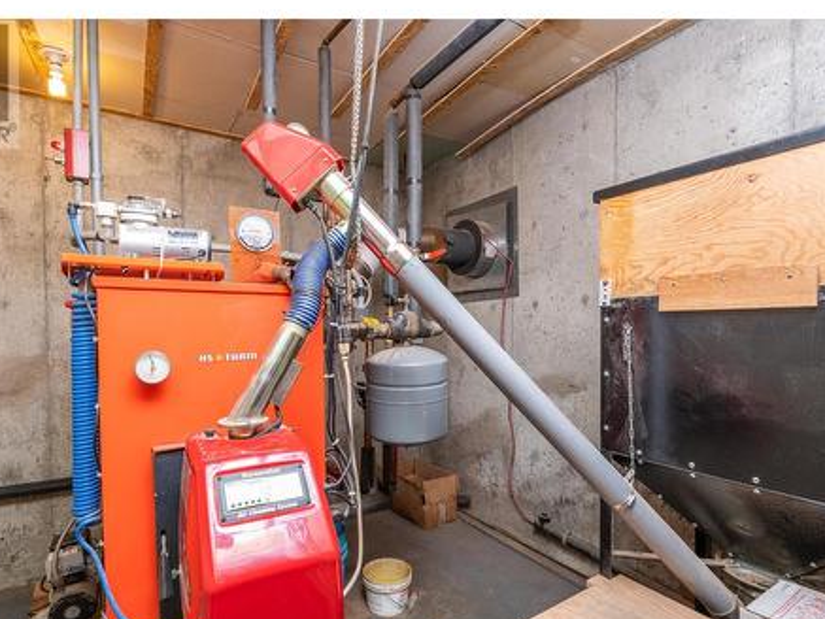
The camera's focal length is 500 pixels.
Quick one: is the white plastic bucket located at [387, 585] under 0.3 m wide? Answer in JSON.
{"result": true}
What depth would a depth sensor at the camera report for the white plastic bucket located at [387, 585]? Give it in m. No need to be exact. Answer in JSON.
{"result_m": 1.6}
